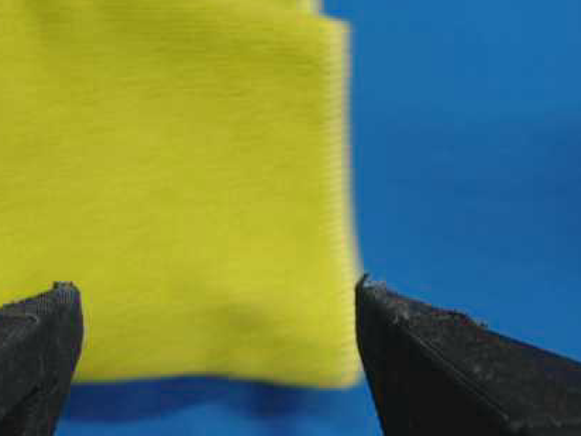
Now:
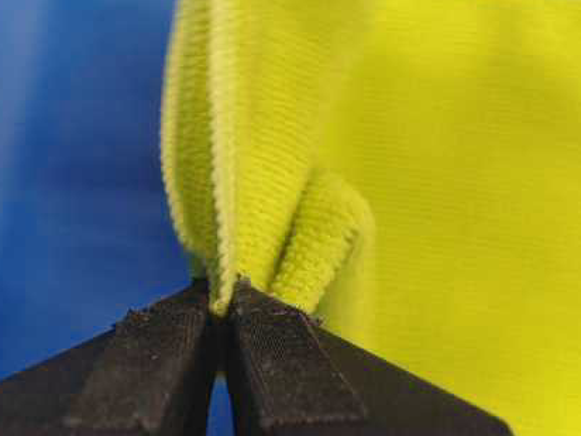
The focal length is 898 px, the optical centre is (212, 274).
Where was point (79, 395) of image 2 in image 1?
on the gripper
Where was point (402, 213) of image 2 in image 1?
out of view
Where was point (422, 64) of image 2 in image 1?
out of view
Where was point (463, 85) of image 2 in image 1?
out of view
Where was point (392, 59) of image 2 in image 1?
out of view
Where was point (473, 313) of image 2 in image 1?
out of view
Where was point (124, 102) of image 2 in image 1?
out of view
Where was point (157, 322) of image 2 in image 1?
on the gripper
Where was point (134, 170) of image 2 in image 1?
out of view
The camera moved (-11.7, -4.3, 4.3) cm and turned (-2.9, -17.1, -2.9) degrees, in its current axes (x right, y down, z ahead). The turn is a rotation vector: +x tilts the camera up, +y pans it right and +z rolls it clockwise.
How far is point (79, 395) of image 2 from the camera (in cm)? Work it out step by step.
Same point in image 1: it moves with the camera, so can't triangulate
Estimated depth ≈ 8.9 cm
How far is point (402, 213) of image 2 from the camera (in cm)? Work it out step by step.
Same point in image 1: out of view, so can't triangulate
Estimated depth ≈ 22.9 cm
